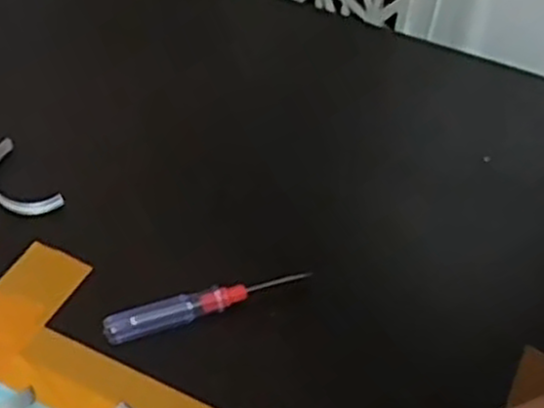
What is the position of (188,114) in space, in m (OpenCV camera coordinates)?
(-0.083, -0.085, 0.774)

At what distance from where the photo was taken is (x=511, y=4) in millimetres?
709

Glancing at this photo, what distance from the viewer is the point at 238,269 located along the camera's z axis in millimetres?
798

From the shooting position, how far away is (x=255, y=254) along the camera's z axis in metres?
0.786

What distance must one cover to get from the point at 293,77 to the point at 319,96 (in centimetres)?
3.1

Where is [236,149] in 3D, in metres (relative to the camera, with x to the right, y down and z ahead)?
(-0.035, -0.050, 0.763)

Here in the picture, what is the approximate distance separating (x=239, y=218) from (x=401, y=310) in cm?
18.4

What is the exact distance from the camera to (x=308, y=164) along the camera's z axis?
0.724 meters

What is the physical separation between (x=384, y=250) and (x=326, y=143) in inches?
4.27

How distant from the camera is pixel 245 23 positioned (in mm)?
713

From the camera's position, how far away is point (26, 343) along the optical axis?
417 millimetres

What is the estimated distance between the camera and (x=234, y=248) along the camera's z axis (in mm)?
794

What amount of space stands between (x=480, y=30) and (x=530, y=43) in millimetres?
47

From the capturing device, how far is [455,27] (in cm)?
75.8

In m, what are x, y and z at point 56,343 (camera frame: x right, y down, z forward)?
(-0.119, 0.076, 0.418)

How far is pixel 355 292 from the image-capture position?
2.448 feet
